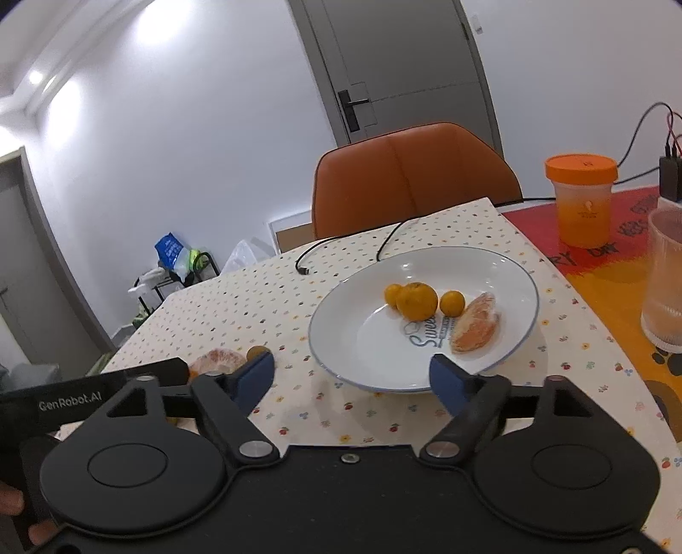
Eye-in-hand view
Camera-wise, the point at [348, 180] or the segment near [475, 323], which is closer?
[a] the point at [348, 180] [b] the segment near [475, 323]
b
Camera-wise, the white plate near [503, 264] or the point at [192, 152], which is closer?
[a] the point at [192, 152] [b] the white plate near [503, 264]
b
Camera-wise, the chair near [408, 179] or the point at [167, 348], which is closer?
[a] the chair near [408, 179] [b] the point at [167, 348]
b
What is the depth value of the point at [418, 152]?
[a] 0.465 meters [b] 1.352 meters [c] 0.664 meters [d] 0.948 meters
c
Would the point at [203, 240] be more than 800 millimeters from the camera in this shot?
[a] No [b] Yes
b
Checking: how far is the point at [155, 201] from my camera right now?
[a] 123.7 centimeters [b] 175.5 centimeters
b
